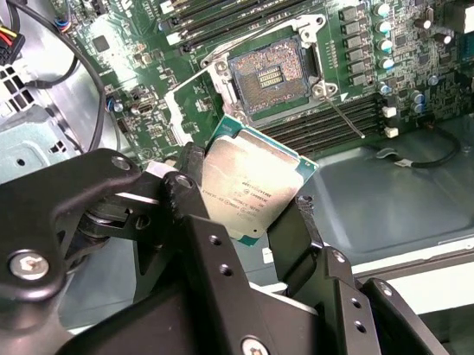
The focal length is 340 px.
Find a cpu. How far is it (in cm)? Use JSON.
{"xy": [249, 185], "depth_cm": 14.6}
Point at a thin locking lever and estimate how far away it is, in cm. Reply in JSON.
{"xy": [349, 123], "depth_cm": 30.8}
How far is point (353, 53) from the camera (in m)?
0.270
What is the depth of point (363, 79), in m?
0.281
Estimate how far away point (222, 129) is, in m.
0.148
